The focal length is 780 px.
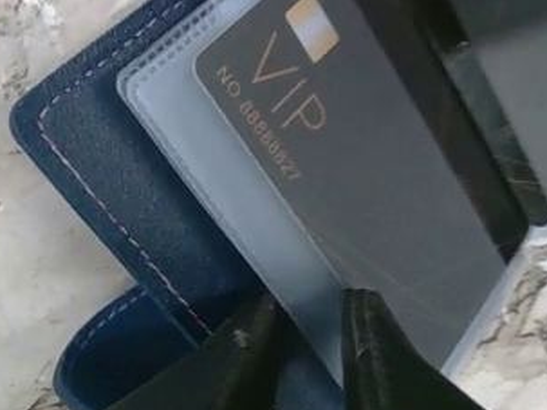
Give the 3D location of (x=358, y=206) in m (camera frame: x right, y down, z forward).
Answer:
(0.017, 0.000, 0.155)

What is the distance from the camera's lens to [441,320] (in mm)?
173

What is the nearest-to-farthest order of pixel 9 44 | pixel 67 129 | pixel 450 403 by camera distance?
pixel 450 403 → pixel 67 129 → pixel 9 44

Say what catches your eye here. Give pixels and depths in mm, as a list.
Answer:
- card holder [101, 190]: 137 mm

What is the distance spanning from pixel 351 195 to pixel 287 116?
21 mm

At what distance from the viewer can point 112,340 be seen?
151mm

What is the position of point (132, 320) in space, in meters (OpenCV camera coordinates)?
(-0.026, 0.022, 0.151)

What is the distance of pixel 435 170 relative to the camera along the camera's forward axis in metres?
0.166

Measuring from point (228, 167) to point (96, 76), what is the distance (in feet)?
0.087

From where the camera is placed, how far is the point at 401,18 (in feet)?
0.520

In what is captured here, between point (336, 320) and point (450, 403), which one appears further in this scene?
point (336, 320)

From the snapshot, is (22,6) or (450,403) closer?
(450,403)

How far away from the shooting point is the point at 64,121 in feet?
0.441

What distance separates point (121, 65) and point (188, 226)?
30 millimetres

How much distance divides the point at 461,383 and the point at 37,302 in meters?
0.110

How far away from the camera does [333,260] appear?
153 mm

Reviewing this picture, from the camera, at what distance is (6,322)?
0.556 feet

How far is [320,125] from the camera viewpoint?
14.9cm
